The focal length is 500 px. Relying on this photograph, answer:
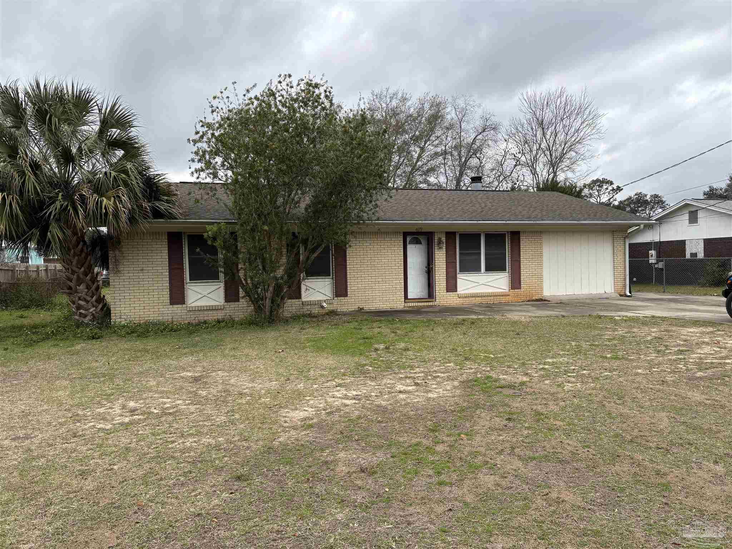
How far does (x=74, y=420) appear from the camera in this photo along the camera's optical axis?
4.66m

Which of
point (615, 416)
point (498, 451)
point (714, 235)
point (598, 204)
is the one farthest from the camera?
point (714, 235)

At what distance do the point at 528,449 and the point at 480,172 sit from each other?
3082cm

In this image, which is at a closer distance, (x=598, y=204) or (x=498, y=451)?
(x=498, y=451)

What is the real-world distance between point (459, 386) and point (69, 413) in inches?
156

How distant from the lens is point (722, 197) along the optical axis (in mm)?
43188

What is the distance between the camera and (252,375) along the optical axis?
6.32 meters

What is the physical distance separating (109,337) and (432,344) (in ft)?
20.5

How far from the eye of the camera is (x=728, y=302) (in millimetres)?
10117

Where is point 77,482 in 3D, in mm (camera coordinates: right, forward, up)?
(-1917, 3348, -1381)

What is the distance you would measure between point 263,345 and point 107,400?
10.7 ft

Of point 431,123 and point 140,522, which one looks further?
point 431,123

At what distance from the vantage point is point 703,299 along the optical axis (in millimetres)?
15414

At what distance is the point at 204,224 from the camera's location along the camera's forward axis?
11414mm

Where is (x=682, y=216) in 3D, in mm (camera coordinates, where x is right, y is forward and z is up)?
(16937, 27000, 3089)

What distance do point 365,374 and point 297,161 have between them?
4948 millimetres

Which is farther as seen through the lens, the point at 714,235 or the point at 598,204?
the point at 714,235

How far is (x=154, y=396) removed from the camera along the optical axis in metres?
5.48

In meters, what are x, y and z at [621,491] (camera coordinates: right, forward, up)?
(1.56, 3.08, -1.32)

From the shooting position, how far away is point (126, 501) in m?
3.08

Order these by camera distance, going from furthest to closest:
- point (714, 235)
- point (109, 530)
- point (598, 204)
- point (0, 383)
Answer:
point (714, 235), point (598, 204), point (0, 383), point (109, 530)

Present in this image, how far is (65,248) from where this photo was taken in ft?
32.9

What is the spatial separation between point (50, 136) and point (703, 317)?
1364 centimetres
